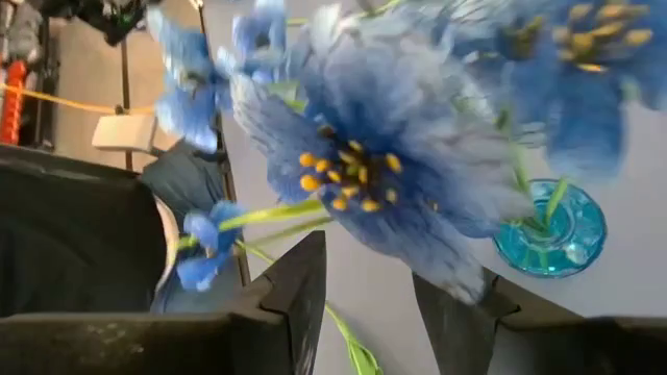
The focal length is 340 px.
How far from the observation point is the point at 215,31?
1.938 ft

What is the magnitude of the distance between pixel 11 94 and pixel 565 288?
285.5 cm

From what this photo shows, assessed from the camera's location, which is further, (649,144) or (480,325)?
(649,144)

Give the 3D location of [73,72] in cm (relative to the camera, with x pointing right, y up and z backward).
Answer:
(-194.7, 87.0, -244.6)

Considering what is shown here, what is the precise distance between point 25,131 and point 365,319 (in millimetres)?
2624

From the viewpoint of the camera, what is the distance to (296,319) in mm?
63

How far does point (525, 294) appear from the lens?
0.065 metres

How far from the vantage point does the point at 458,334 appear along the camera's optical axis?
0.236 feet

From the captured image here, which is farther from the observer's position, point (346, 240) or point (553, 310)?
point (346, 240)

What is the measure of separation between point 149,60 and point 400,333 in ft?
7.477

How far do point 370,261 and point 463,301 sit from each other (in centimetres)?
29.0

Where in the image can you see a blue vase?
(550, 229)

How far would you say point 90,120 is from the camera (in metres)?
2.108

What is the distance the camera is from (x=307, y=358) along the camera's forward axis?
75 millimetres

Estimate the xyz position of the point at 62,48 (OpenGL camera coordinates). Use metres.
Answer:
(-2.198, 1.131, -2.647)

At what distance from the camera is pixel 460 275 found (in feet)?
0.243

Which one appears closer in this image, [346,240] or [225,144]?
[346,240]

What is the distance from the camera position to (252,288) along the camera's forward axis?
0.215ft
